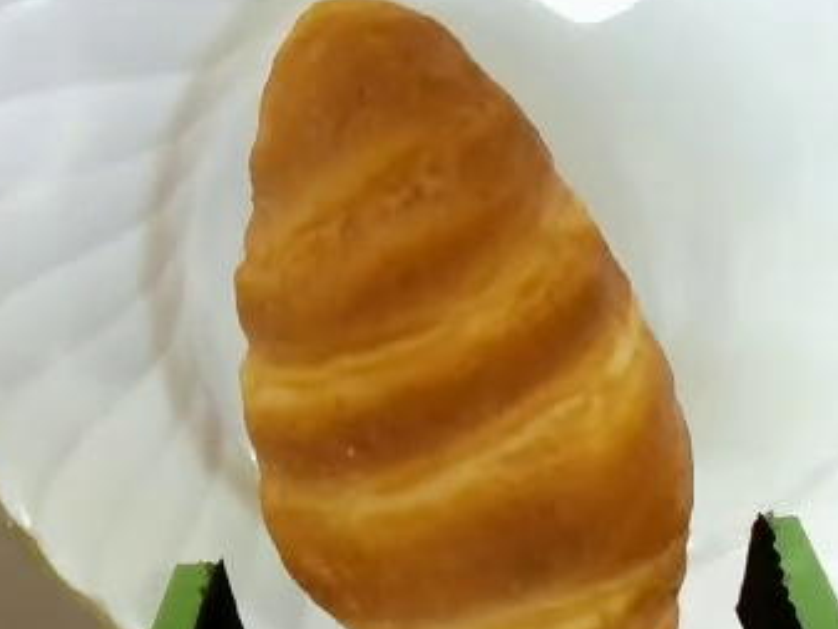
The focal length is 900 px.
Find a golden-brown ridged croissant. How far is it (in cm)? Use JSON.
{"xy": [468, 431], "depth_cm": 11.9}
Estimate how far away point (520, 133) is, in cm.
11.9
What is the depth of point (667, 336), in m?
0.159
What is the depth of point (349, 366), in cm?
12.1
